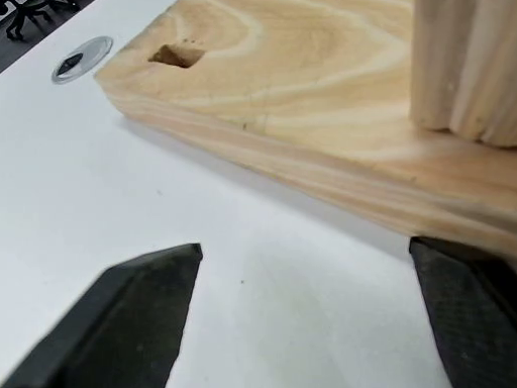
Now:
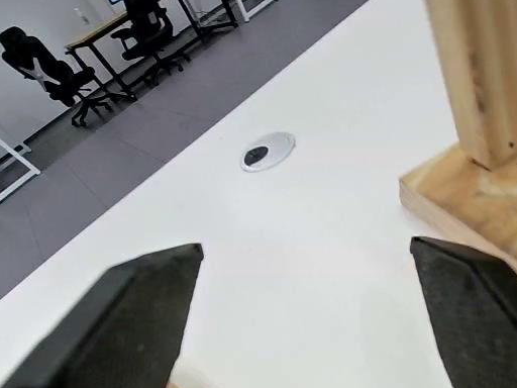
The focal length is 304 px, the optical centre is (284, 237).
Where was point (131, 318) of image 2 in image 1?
on the gripper
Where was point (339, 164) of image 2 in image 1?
hidden
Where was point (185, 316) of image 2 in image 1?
on the gripper
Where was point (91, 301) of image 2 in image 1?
on the gripper
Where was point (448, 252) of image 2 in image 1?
on the gripper
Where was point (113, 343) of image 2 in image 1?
on the gripper
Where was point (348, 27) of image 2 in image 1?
out of view
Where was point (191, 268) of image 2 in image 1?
on the gripper
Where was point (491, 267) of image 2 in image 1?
on the gripper
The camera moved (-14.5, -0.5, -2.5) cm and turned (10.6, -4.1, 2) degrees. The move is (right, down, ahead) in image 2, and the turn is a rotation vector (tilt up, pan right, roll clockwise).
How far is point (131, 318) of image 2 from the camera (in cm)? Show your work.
In image 1: it moves with the camera, so can't triangulate
Depth: about 6.3 cm
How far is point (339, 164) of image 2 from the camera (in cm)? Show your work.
In image 1: hidden, so can't triangulate
Depth: about 28.3 cm
